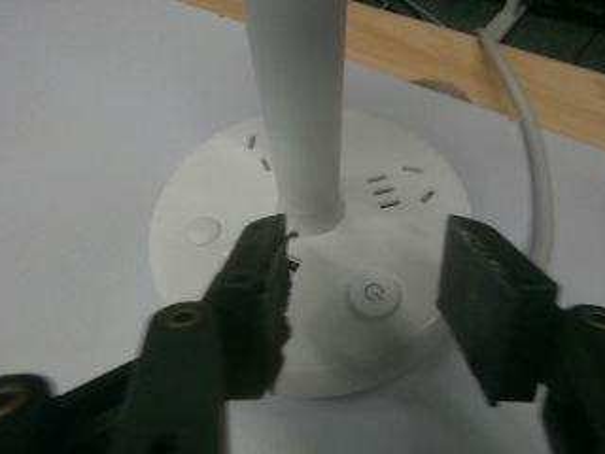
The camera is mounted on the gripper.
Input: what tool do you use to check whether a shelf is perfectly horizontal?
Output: a spirit level
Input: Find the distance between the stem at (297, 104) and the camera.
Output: 10.1 centimetres.
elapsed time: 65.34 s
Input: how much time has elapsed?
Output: 65.34 seconds have elapsed.
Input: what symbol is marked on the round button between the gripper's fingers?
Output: a power symbol
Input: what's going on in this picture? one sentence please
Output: a dark gripper is reaching over the round white base of something with an upright post and a power button, sitting on a pale surface.
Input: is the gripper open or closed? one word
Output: open
